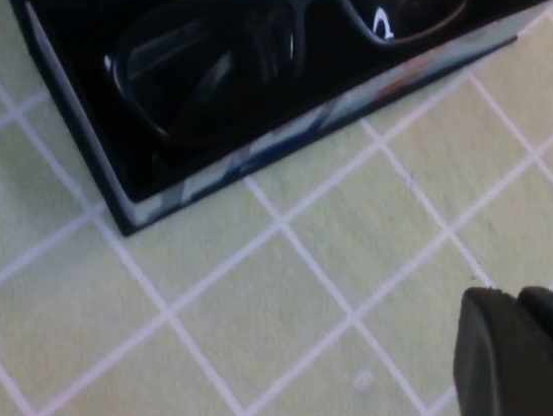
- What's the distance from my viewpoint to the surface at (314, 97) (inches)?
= 7.2
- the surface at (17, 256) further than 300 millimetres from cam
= nope
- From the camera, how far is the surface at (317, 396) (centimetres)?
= 20.0
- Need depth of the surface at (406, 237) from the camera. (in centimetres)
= 21.9
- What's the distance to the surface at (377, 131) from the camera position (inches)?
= 8.9
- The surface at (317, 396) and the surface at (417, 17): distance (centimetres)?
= 12.6
